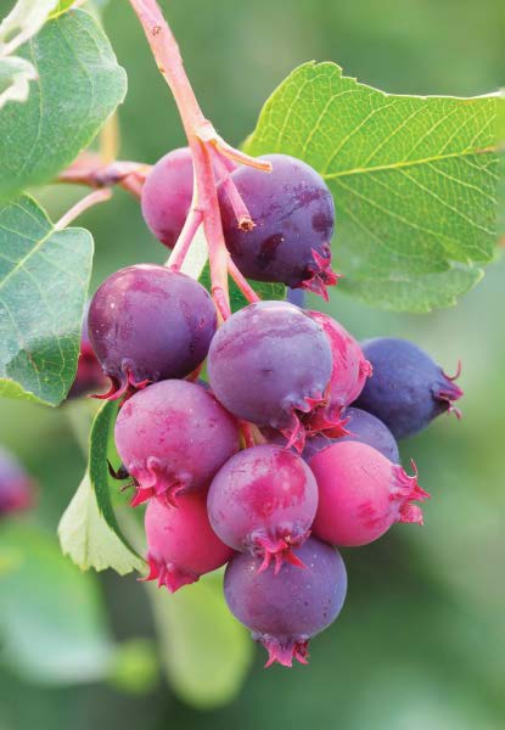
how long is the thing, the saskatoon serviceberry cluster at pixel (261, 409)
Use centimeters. ~5.0 cm
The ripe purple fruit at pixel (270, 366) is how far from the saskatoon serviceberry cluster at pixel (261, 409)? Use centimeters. ~0.4 cm
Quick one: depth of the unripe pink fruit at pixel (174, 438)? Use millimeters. ~151 mm
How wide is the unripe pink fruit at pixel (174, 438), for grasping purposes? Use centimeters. ~1.1 cm
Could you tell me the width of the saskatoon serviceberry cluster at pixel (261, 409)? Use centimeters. ~3.2 cm
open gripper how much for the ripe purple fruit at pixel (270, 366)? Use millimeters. ~11 mm
